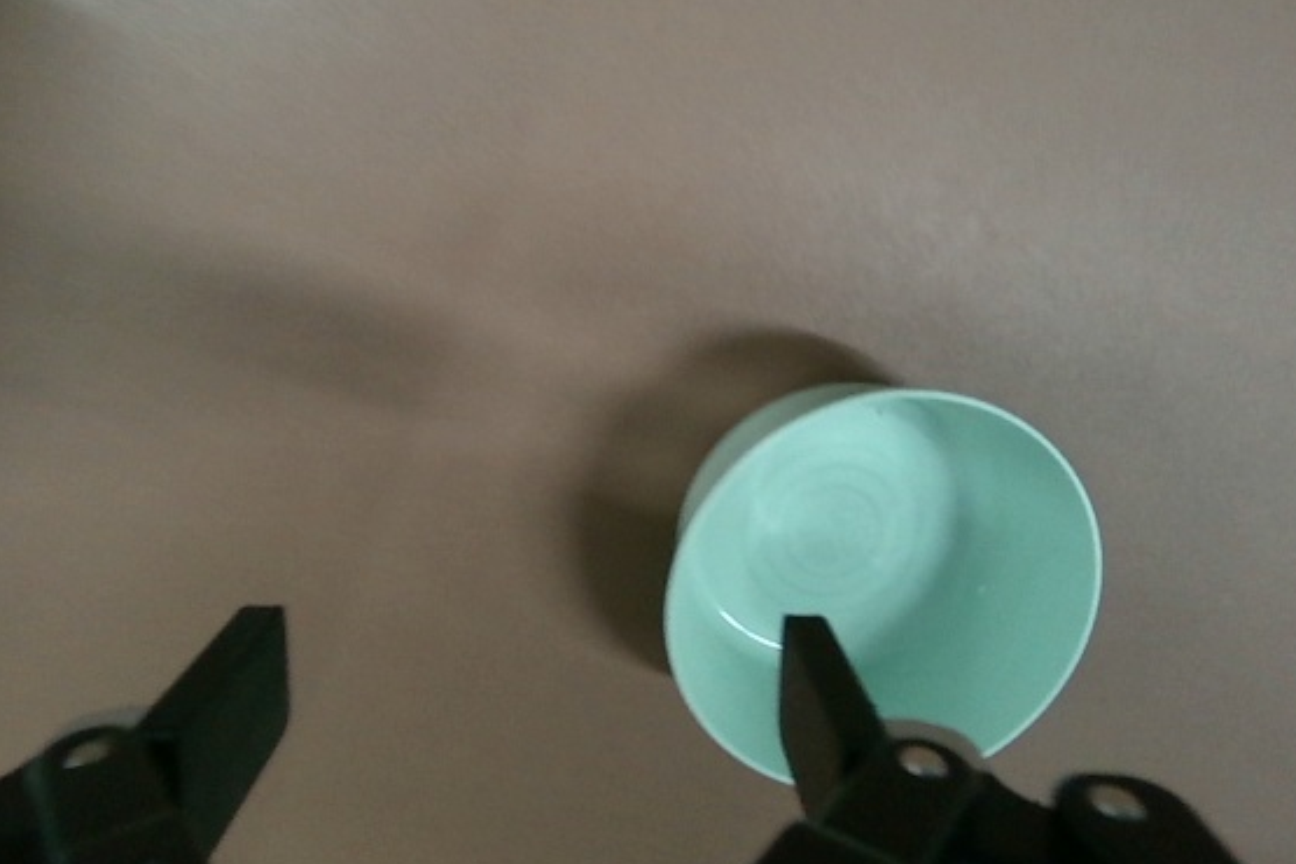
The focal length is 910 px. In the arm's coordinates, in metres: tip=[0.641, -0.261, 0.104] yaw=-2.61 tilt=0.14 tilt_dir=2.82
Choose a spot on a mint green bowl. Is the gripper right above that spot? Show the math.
Mint green bowl: at (914, 517)
Going straight down, the gripper lands at: (522, 465)
Error right in the picture ≈ 0.123 m
Error up in the picture ≈ -0.024 m
Picture right, in the arm's axes = (cos(yaw), sin(yaw)) = (cos(-2.61), sin(-2.61)) = (-0.862, -0.507)
Picture up, in the arm's axes = (-sin(yaw), cos(yaw)) = (0.507, -0.862)
Move = error right * picture right + error up * picture up = 0.123 * (-0.862, -0.507) + (-0.024) * (0.507, -0.862) = (-0.118, -0.042) m
Target = tip + move = (0.641, -0.261) + (-0.118, -0.042) = (0.523, -0.303) m
Distance to move = sqrt((-0.118)^2 + (-0.042)^2) = 0.125 m
Lined up (within 0.02 m)? 0.125 >= 0.02, so no
